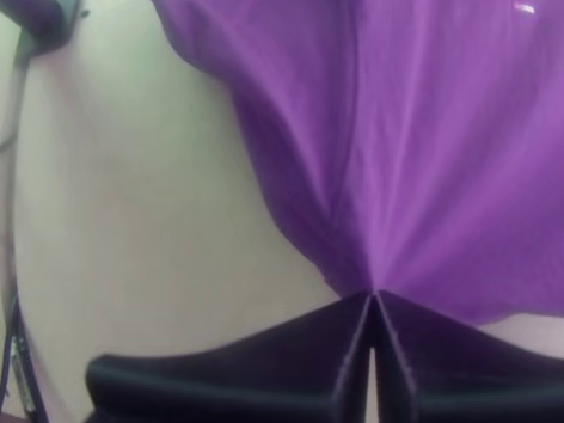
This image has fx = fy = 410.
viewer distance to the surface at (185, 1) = 14.2 cm
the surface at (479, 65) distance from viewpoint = 13.6 cm
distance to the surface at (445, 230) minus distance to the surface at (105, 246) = -7.6 cm
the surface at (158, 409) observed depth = 4.2 cm
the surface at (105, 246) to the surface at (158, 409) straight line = 18.3 cm
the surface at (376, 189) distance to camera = 12.6 cm
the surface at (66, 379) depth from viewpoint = 20.5 cm
